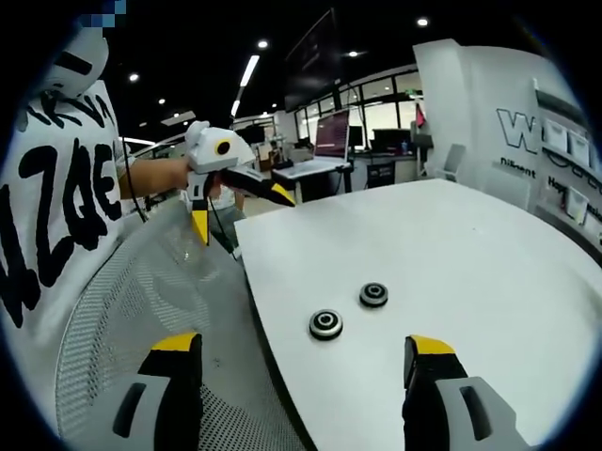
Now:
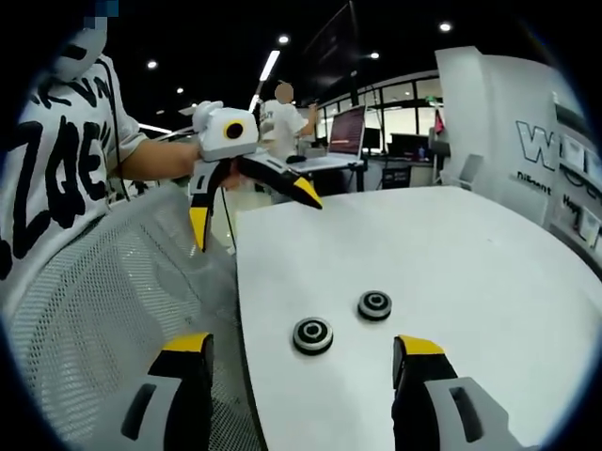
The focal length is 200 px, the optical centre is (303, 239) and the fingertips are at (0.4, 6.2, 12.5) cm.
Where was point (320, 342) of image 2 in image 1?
[333, 329]
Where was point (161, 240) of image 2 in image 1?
[179, 252]
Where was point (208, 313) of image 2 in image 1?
[220, 318]
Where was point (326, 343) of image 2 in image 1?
[338, 329]
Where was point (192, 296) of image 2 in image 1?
[203, 303]
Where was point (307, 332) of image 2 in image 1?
[321, 321]
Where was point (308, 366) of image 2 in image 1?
[326, 350]
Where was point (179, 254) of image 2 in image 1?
[190, 264]
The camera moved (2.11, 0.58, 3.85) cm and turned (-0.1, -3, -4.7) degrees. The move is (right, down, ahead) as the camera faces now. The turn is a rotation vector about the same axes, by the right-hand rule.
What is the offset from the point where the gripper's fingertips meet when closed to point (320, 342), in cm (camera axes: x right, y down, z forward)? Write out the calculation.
Same point in image 1: (333, 329)
Lens distortion: small
Without the rotation = (333, 329) rotated by (0.1, 3, 4.7) degrees = (336, 332)
Shift in x = 336 - 320 = 16 px
Pixels from centre = 336 - 303 = 33 px
Depth = (focal length * move right - pixels from centre * move ahead) / shift = (200 * 2.11 - 33 * 3.85) / 16 = (422 - 127.05) / 16 = 294.95 / 16 = 18.4 cm
Right of the camera ≈ 1.8 cm
Down from the camera ≈ 10.6 cm
Offset = (right, down, depth) - fingertips = (1.8, 10.6, 18.4) - (0.4, 6.2, 12.5) = (1.4, 4.4, 5.9) cm
Would the fingertips close on that exact spot? no
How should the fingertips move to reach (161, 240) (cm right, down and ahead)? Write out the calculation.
Same point in image 1: (179, 252)
Lens distortion: too large to triangulate
Depth by eye ≈ 21.1 cm
Right of the camera ≈ -18.3 cm
Down from the camera ≈ 0.1 cm
Offset = (right, down, depth) - fingertips = (-18.3, 0.1, 21.1) - (0.4, 6.2, 12.5) = (-18.7, -6.1, 8.6) cm
Would the fingertips close on that exact spot? no
